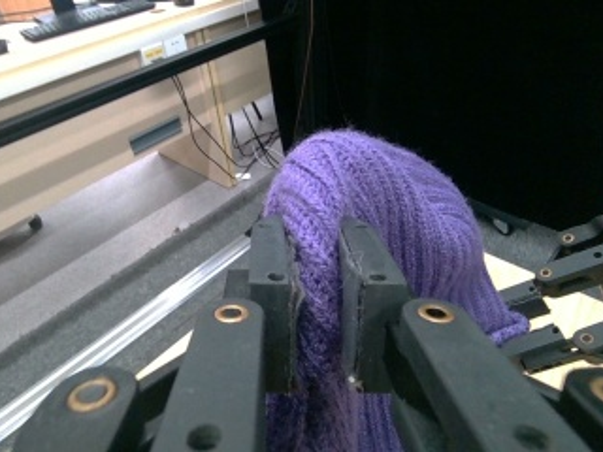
closer one? the spot at pixel (496, 161) / the spot at pixel (349, 185)
(A) the spot at pixel (496, 161)
(B) the spot at pixel (349, 185)
B

Which sits in front relative to the camera, the spot at pixel (513, 258) or the spot at pixel (498, 334)?
(A) the spot at pixel (513, 258)
(B) the spot at pixel (498, 334)
B

Can you tell how far the spot at pixel (164, 294) is from the camera?
(A) 0.66 m
(B) 1.33 m
(C) 0.94 m
B

Determine whether the spot at pixel (394, 309) is located at a distance greater than 0.15 m from the camera.
(A) No
(B) Yes
A

